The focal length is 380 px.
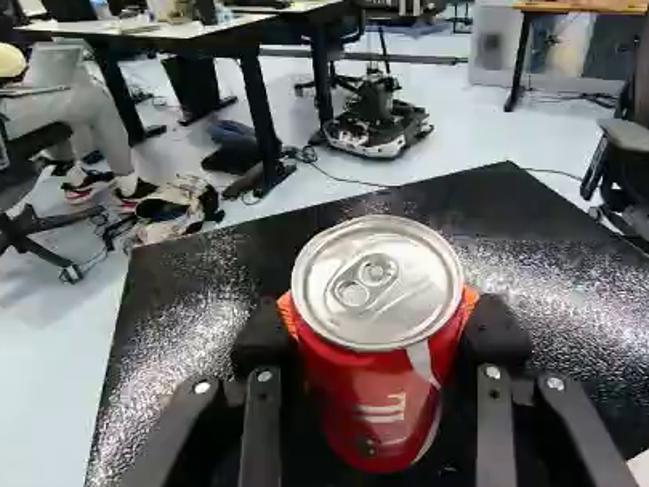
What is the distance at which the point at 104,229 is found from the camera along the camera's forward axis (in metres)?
1.870

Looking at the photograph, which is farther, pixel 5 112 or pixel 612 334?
pixel 5 112

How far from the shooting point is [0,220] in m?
1.649

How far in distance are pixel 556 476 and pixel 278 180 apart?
2115 millimetres

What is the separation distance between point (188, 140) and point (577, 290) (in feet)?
9.260

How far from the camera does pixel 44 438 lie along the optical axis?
1165 mm

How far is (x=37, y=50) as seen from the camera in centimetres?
171.1

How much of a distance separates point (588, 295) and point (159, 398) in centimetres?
33.7

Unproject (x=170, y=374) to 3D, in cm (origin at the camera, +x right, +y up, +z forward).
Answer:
(-10.7, -9.2, 29.7)

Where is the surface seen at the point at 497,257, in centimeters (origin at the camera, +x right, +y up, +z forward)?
(16.6, -1.3, 34.8)

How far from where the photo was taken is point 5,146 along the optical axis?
1363 millimetres

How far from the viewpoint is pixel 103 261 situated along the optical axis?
1761 mm

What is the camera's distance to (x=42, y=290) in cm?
165.9

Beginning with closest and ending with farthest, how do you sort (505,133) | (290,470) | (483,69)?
(290,470), (505,133), (483,69)

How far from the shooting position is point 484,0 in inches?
107.68

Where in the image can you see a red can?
[375, 377]

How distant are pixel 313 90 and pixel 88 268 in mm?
2394

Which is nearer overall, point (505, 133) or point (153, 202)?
point (153, 202)
